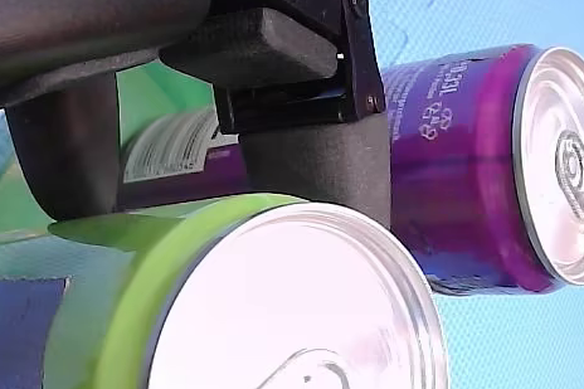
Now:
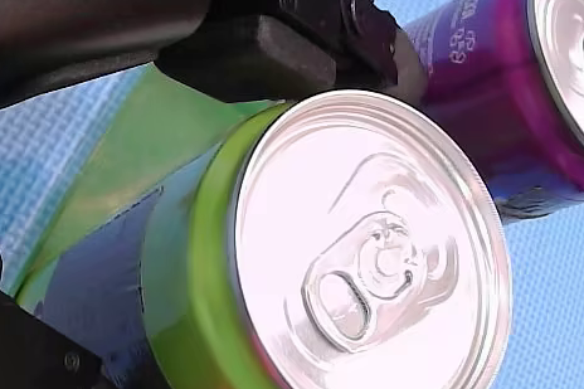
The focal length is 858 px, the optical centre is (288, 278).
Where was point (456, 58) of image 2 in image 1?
[426, 133]
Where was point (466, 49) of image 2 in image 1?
[439, 127]
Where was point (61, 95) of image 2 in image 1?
hidden
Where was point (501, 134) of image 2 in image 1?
[454, 218]
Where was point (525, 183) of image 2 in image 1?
[463, 267]
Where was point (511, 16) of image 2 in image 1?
[496, 106]
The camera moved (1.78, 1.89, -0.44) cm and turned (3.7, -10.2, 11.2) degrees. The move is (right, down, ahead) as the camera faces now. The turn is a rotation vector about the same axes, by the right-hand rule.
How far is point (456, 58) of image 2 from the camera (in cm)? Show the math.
In image 1: (426, 133)
Lens distortion: too large to triangulate
Depth ≈ 17.2 cm
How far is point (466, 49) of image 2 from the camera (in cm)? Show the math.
In image 1: (439, 127)
Lens distortion: too large to triangulate
Depth ≈ 16.9 cm
